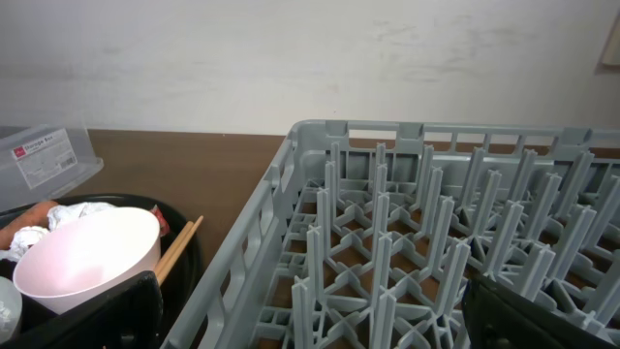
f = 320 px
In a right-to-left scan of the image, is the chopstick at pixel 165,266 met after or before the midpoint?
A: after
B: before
A
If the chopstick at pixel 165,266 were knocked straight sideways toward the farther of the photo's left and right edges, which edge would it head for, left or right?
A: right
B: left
A
